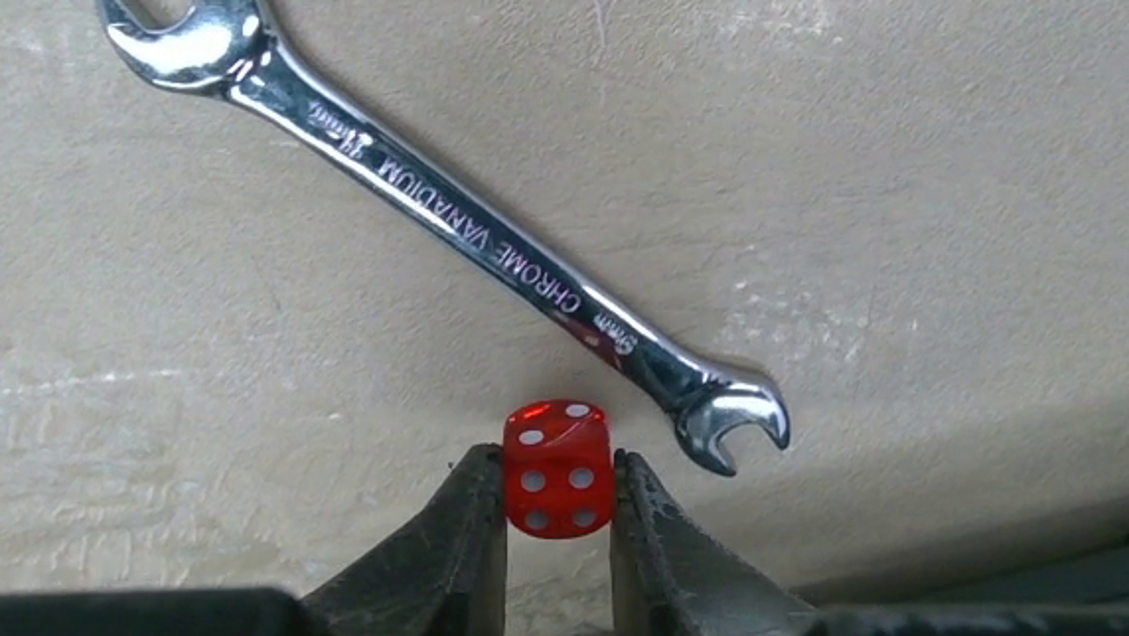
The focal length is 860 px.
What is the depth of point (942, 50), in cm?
13.4
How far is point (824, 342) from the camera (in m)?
0.155
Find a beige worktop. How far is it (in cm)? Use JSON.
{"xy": [946, 76], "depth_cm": 13.6}
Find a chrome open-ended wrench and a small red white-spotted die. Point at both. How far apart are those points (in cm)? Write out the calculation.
Chrome open-ended wrench: at (433, 214), depth ≈ 14.3 cm
Small red white-spotted die: at (557, 467), depth ≈ 13.0 cm
Gap across the image ≈ 4.5 cm
Depth gap = 14.3 - 13.0 = 1.3 cm
Distance = sqrt(gap across the image^2 + depth gap^2) = sqrt(4.5^2 + 1.3^2) = 4.7 cm
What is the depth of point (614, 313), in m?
0.151
